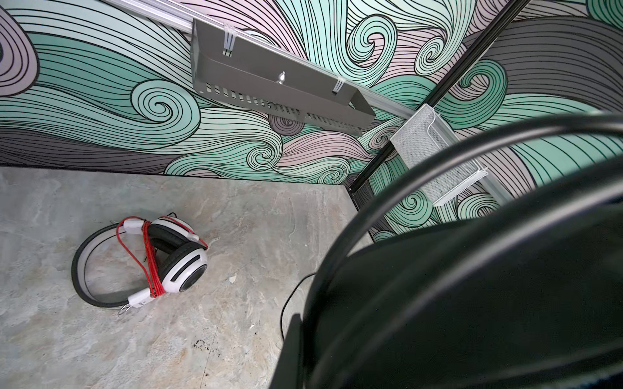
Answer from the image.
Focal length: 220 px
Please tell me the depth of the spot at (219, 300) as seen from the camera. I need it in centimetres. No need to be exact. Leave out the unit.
50
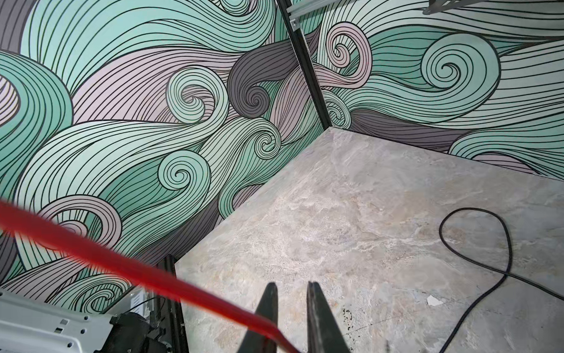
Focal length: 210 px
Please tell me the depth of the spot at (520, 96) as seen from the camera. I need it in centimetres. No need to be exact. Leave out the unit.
35
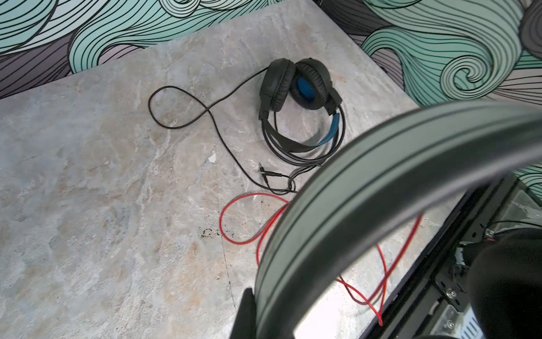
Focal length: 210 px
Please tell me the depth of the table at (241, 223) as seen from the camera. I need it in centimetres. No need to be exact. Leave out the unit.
39
